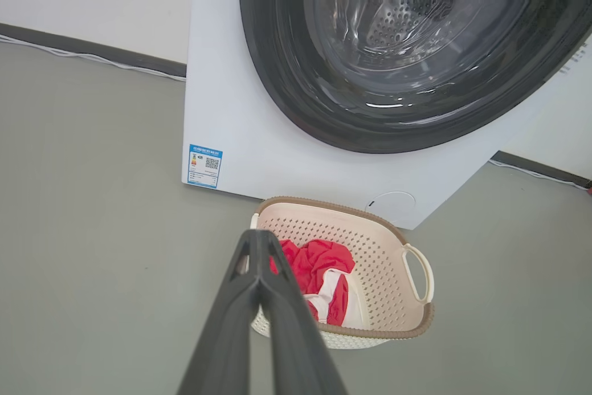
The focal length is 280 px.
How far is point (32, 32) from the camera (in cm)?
92.0
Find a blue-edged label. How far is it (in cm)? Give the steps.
Position in the image: (204, 158)
Edge pixels: (188, 163), (219, 169)
Size in pixels = √((219 − 188)² + (169 − 163)²) = 32 px
Real size ≈ 6.7 cm
Depth = focal length × real size / size in pixels = 280 × 6.7 / 32 = 58.6 cm
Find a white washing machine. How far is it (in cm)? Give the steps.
Position in the image: (356, 94)
Edge pixels: (184, 114), (534, 114)
Size in pixels = 534 − 184 = 350 px
Real size ≈ 61.7 cm
Depth = focal length × real size / size in pixels = 280 × 61.7 / 350 = 49.4 cm
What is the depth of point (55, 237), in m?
0.506
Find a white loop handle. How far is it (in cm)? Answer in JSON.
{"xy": [409, 247], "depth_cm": 47.8}
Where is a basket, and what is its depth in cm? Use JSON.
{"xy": [302, 220], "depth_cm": 52.5}
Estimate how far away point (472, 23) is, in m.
0.401
